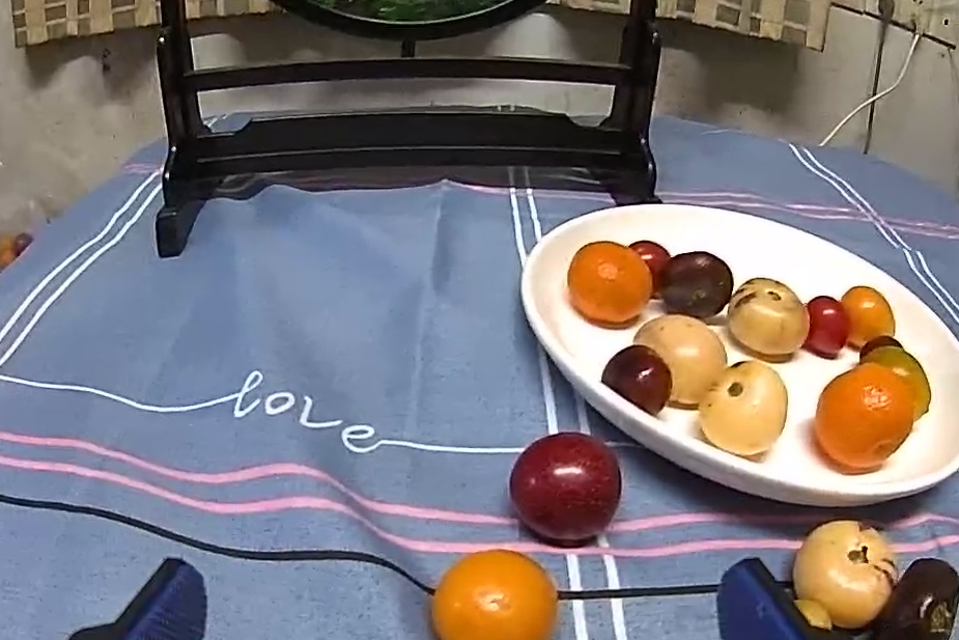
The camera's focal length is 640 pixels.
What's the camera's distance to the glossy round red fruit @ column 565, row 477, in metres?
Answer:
0.211 metres
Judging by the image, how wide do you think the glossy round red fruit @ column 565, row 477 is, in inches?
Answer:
1.5 inches
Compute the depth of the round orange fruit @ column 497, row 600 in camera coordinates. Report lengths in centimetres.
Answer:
17.4 centimetres
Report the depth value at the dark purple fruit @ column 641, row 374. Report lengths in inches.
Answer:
9.8 inches
